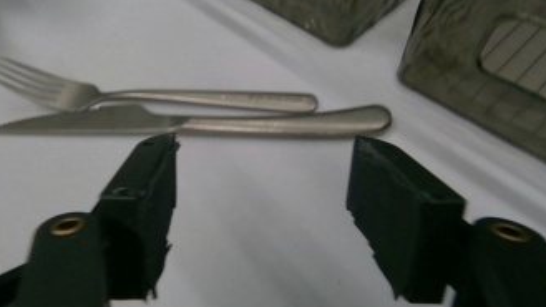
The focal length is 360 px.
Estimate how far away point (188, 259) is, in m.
0.157
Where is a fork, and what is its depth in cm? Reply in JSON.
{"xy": [60, 93], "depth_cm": 22.7}
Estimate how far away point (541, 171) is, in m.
0.159
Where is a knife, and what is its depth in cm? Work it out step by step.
Location: (118, 120)
Endpoints: (19, 121), (390, 121)
Apparent size = 390 − 19 = 371 px
Physical size ≈ 21.2 cm
Distance from the camera = focal length × physical size ÷ apparent size = 360 × 21.2 ÷ 371 = 20.6 cm
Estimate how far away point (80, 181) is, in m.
0.189
